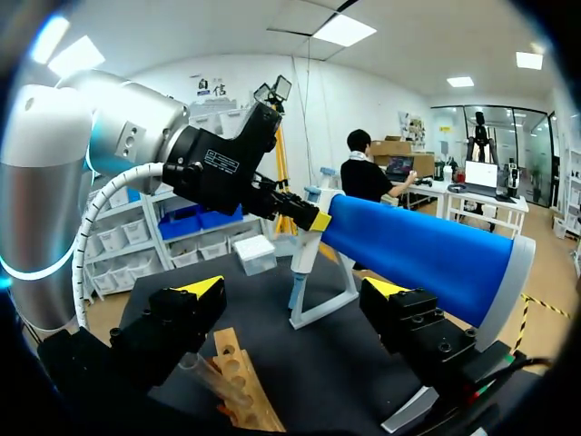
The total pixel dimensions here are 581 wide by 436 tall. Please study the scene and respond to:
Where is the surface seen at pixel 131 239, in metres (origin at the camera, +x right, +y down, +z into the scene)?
(-1.668, 0.279, 1.417)

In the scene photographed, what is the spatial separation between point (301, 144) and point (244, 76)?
4.069 feet

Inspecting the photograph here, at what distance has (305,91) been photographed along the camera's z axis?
7.752 feet

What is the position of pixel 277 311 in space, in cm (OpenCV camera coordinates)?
(-3.9, 22.5, 39.4)

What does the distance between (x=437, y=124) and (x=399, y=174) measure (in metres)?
4.232

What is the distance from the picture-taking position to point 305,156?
2.581m

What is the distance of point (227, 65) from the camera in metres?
1.823

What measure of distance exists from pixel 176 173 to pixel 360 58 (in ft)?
11.298

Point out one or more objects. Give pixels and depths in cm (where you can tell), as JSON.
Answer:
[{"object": "rack", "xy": [242, 385]}, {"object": "blue bar", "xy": [427, 254], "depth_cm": 12.7}, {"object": "pipette", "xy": [301, 251], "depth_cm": 24.8}]

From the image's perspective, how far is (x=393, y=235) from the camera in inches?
6.35

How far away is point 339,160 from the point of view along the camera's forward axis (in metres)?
2.846

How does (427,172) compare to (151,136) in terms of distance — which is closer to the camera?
(151,136)

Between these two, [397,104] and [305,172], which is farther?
[397,104]

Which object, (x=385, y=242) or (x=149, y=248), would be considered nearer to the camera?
(x=385, y=242)

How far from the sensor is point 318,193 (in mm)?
237

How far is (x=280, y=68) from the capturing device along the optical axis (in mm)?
2130

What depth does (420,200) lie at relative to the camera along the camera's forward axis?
9.343ft

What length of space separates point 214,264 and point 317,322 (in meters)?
0.433
